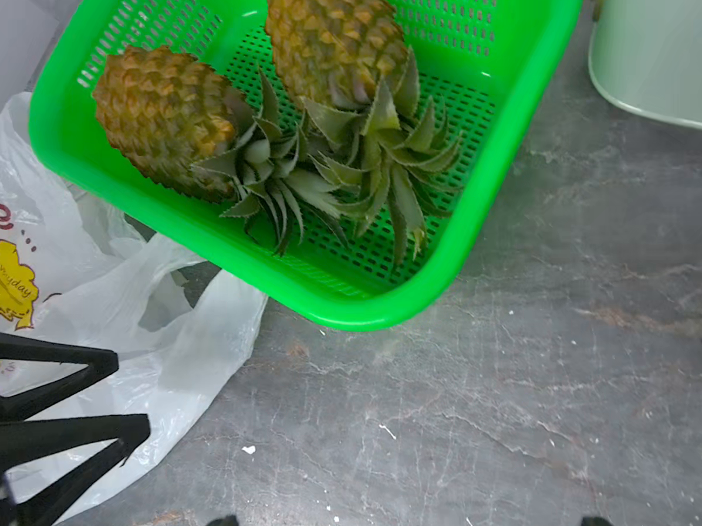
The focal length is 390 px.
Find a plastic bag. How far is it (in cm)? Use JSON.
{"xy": [63, 276], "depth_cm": 36.2}
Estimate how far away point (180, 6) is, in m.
0.37
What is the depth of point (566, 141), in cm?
30.7
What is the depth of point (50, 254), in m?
0.36
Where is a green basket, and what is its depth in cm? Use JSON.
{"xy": [489, 17], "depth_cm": 29.5}
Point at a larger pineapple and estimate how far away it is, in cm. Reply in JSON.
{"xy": [344, 61], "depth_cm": 25.7}
